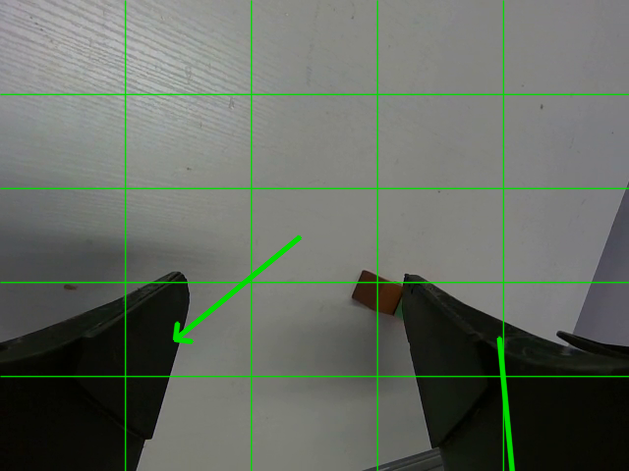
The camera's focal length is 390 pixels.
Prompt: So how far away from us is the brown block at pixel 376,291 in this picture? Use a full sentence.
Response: The camera's distance to the brown block at pixel 376,291 comes out to 350 millimeters.

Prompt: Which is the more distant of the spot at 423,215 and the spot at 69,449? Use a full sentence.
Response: Of the pair the spot at 423,215 and the spot at 69,449, the one farther out is the spot at 423,215.

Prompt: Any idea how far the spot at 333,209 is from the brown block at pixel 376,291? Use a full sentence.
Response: The distance of the spot at 333,209 from the brown block at pixel 376,291 is about 86 millimeters.

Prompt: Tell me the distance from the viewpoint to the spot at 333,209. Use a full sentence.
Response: As far as I can tell, the spot at 333,209 is 329 millimeters from the camera.

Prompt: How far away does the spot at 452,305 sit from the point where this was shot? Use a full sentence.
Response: The spot at 452,305 appears at a camera distance of 108 millimeters.

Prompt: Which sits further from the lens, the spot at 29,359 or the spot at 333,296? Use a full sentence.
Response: Depth comparison of the spot at 333,296 and the spot at 29,359: the farther is the spot at 333,296.

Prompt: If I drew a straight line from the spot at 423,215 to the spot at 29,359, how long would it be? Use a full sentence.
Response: The distance separating the spot at 423,215 and the spot at 29,359 is roughly 374 millimeters.

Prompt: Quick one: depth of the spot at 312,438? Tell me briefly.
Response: The depth at the spot at 312,438 is 392 millimeters.

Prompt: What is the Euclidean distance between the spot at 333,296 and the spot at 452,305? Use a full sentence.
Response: As the crow flies, the spot at 333,296 to the spot at 452,305 is 250 millimeters.

